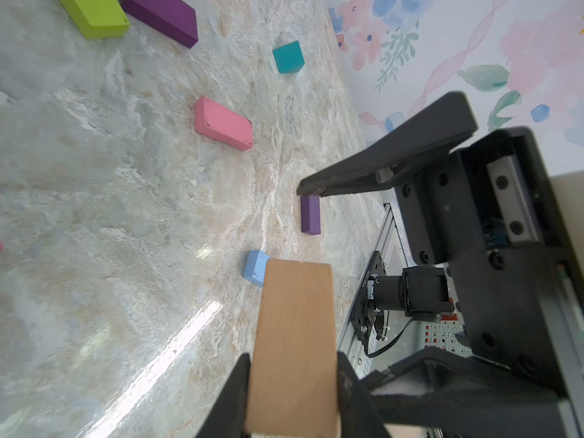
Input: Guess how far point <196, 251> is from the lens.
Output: 0.214 m.
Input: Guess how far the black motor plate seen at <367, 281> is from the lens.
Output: 0.487 m.
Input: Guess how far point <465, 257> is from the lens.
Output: 0.127 m.
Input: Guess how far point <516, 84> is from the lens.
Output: 0.493 m.
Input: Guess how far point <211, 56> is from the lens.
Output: 0.257 m.
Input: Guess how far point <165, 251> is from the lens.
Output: 0.193 m.
